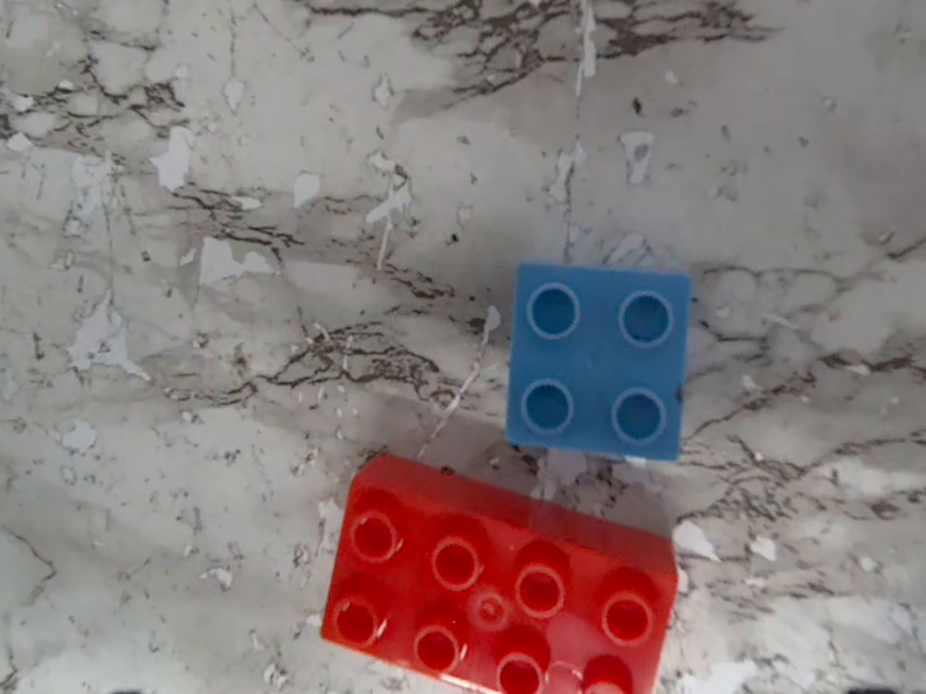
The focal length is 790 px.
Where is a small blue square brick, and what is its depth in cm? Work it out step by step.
Location: (601, 324)
Opposite edges: (591, 452), (605, 269)
Size in the image = √((605 - 591)² + (452 - 269)²) = 184 px
Actual size ≈ 3.1 cm
Distance = focal length × actual size / size in the image = 790 × 3.1 / 184 = 13.3 cm
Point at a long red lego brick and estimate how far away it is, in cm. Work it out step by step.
Location: (515, 597)
Opposite edges: (340, 548), (661, 644)
Size in the image = √((661 - 340)² + (644 - 548)²) = 335 px
Actual size ≈ 6.2 cm
Distance = focal length × actual size / size in the image = 790 × 6.2 / 335 = 14.6 cm
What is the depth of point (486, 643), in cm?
14.9
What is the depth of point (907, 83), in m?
0.148
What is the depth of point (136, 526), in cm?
18.2
